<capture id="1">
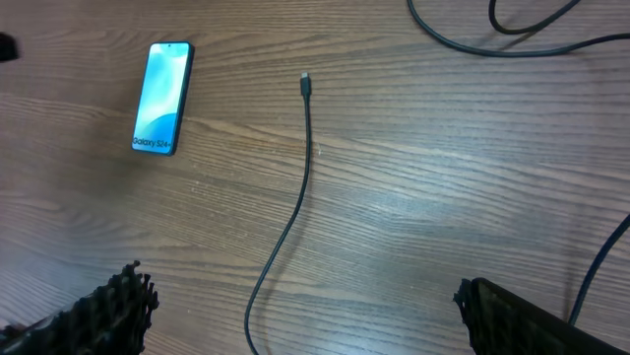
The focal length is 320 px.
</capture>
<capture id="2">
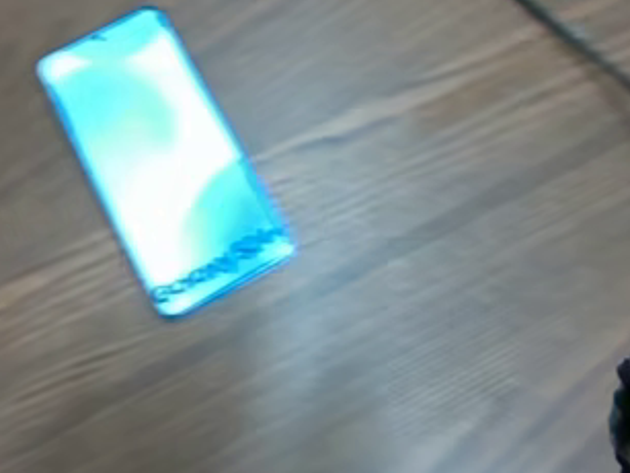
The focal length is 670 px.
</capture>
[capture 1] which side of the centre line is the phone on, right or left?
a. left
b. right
a. left

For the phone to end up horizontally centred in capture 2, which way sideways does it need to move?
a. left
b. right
b. right

